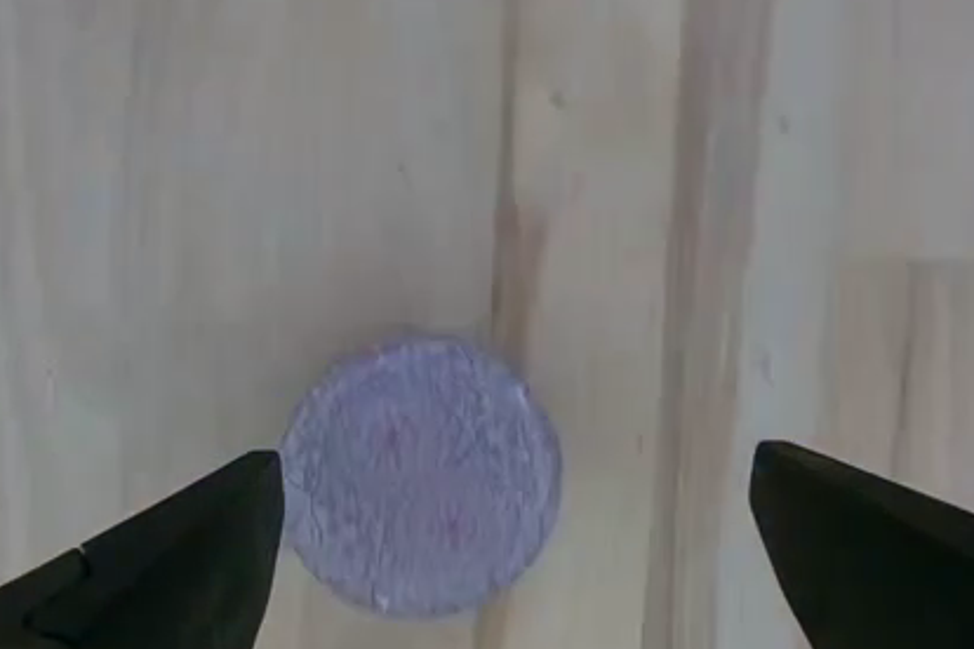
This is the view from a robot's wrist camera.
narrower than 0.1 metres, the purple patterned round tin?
Yes.
